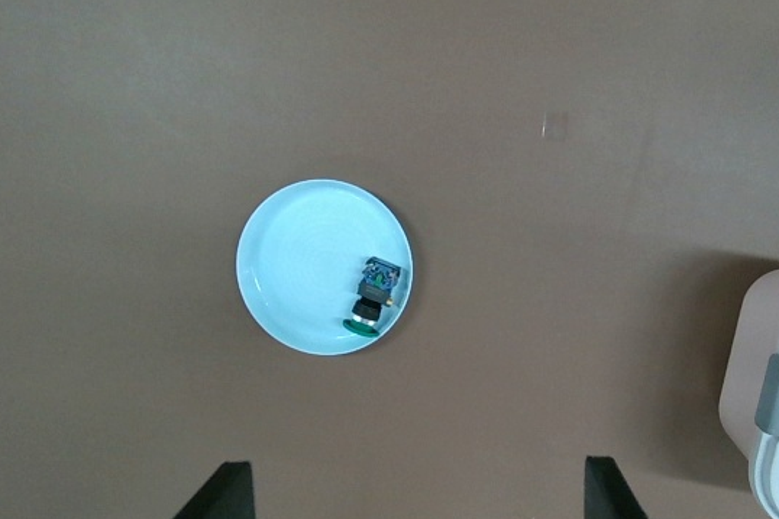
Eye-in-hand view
Question: What's the z-distance of the switch from the camera? Tell me briefly.
Answer: The camera is 57.3 cm from the switch.

Question: What's the plate's width? Tell me briefly.
Answer: Around 18.7 cm across.

Question: What's the depth of the plate in this frame? Tell me briefly.
Answer: I'd estimate 59.8 cm.

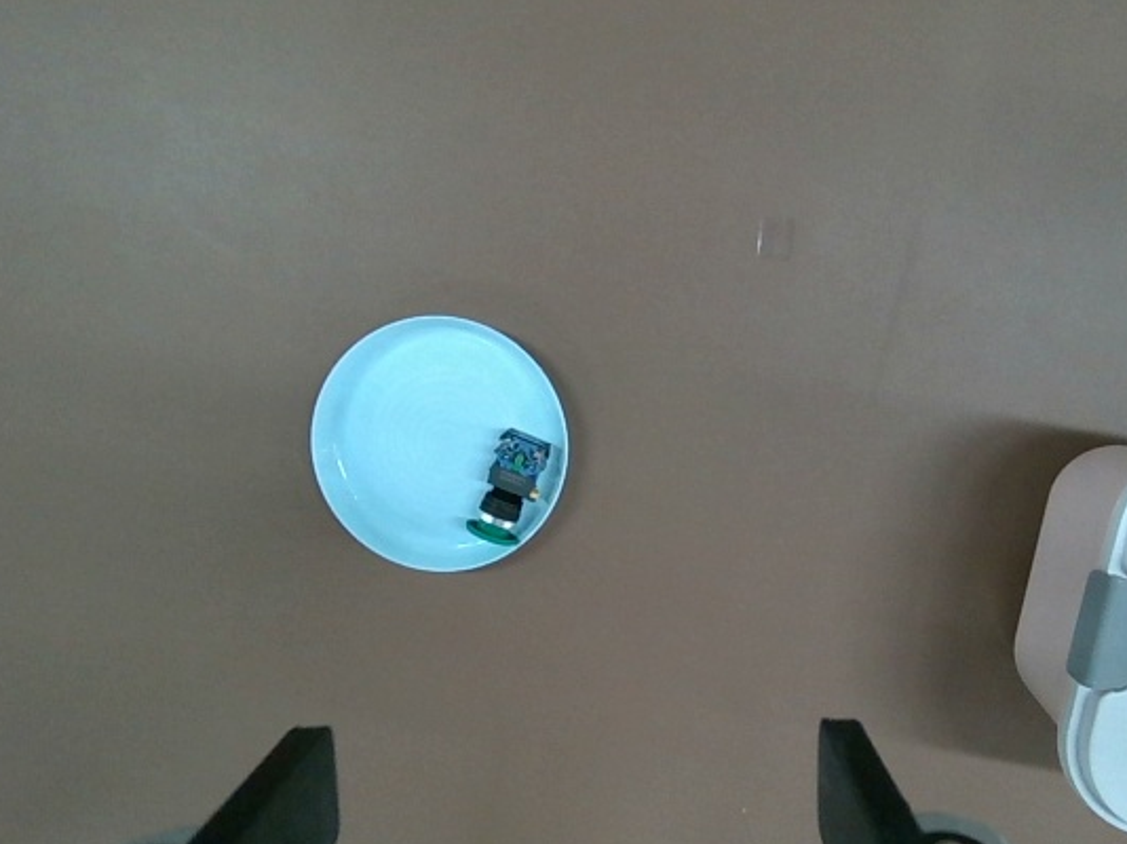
Question: What's the z-distance of the green-capped switch from the camera? Tell me briefly.
Answer: The camera is 57.4 cm from the green-capped switch.

Question: What's the blue plate's width? Tell me briefly.
Answer: Around 18.8 cm across.

Question: What's the depth of the blue plate in this frame? Tell me briefly.
Answer: I'd estimate 60.2 cm.

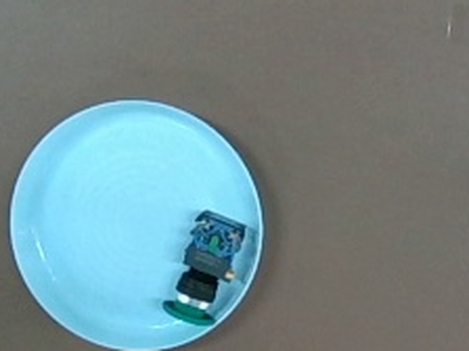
Question: What's the z-distance of the pale blue plate from the camera? Tell me briefly.
Answer: The camera is 60.3 cm from the pale blue plate.

Question: What's the pale blue plate's width? Tell me briefly.
Answer: Around 18.7 cm across.

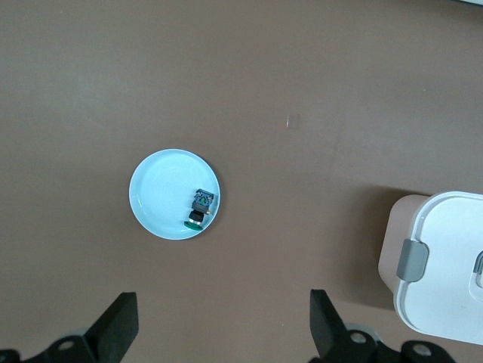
Question: What's the z-distance of the green switch from the camera? Tell me briefly.
Answer: The camera is 58.0 cm from the green switch.

